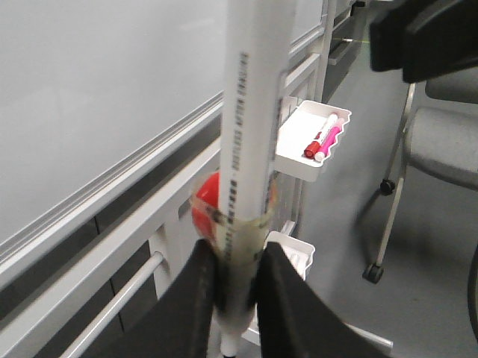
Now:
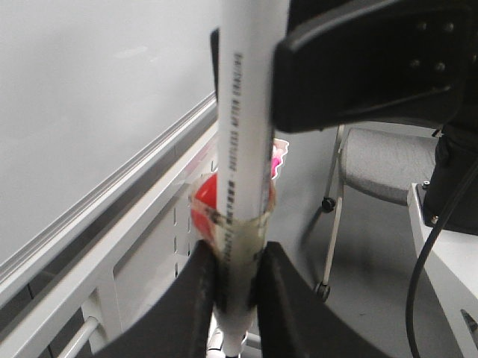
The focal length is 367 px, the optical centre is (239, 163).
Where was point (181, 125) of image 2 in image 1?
hidden
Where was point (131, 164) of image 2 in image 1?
[197, 114]
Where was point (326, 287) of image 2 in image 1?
[379, 269]
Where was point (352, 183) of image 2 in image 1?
[417, 164]
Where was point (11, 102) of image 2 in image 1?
[97, 39]
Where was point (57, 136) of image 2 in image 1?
[134, 77]
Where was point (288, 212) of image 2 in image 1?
[344, 192]
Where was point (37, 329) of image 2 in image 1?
[112, 250]
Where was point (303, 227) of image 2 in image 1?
[359, 208]
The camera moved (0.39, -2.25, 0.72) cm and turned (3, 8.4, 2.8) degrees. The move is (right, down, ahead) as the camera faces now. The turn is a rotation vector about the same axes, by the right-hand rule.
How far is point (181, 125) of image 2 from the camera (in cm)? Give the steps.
Same point in image 1: hidden, so can't triangulate
Depth by eye: about 36.8 cm
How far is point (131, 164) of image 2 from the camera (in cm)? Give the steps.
Same point in image 1: (197, 114)
Lens distortion: small
Corrected for the turn = (197, 114) rotated by (-3, -8.4, -2.8) degrees = (140, 136)
Shift in y = 136 - 164 = -28 px
Pixels from centre = 136 - 163 = -27 px
Depth = (focal length * move down - pixels from centre * move ahead) / shift = (367 * (-2.25) - (-27) * 0.72) / (-28) = (-825.75 - (-19.44)) / (-28) = -806.31 / (-28) = 28.8 cm
